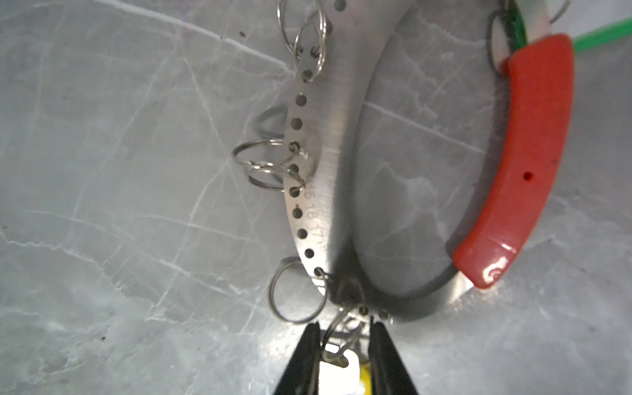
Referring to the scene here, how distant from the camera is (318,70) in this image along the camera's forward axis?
0.314 ft

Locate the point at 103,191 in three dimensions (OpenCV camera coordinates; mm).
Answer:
(-94, -3, 129)

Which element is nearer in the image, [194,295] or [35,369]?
[194,295]

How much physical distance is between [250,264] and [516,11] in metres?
0.131

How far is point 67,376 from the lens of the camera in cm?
15.3

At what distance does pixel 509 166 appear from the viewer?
0.081m

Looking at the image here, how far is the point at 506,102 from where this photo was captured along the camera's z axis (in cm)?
8.4

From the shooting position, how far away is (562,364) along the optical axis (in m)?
0.094

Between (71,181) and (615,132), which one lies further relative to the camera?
(71,181)

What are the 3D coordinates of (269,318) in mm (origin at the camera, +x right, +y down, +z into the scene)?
(-19, 49, 120)

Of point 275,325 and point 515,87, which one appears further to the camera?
point 275,325

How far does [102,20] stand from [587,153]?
0.191 meters

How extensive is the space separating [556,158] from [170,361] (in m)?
0.179

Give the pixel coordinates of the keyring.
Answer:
(316, 163)

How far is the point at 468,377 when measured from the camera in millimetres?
103

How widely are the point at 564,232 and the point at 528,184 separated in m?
0.025

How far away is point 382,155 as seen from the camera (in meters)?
0.097

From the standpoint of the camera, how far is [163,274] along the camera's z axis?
0.423ft

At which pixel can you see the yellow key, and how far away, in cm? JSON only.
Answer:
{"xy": [365, 385], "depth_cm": 6.8}
